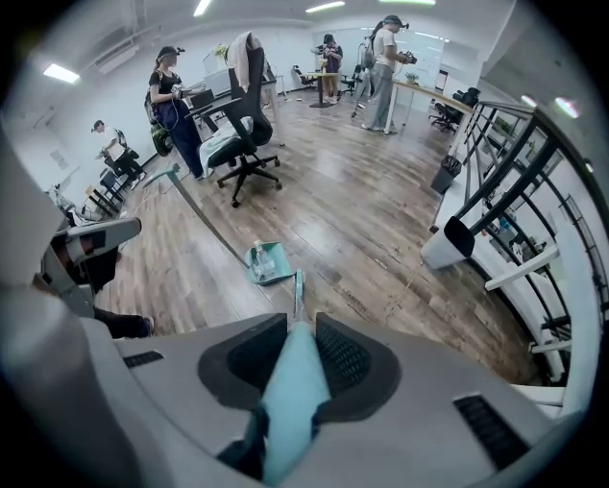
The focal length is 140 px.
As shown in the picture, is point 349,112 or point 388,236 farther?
point 349,112

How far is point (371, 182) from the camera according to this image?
1138 mm

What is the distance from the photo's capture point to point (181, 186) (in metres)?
0.31

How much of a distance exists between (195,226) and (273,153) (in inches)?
45.55

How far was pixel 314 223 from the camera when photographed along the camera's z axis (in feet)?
3.23

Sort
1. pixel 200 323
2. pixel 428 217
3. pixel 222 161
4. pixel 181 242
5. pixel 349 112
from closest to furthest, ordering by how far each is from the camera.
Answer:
1. pixel 200 323
2. pixel 222 161
3. pixel 428 217
4. pixel 181 242
5. pixel 349 112

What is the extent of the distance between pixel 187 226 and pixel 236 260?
27.69 inches

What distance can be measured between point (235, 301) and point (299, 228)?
61.2 centimetres

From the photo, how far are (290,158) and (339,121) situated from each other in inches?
53.55

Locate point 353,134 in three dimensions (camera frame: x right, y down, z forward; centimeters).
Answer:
(66.8, -148.1, 161.6)

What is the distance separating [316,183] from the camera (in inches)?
46.09

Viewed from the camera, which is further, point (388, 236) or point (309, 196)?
point (309, 196)

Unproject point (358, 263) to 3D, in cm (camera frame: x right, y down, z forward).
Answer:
(32.2, 11.7, 82.4)

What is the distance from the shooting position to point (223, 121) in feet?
8.95

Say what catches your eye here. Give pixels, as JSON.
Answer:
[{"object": "clear bottle", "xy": [263, 264]}, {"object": "teal broom stick", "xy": [291, 411]}]

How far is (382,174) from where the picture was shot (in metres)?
1.18

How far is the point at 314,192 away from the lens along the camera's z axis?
1122 mm

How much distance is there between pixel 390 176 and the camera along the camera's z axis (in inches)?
45.81
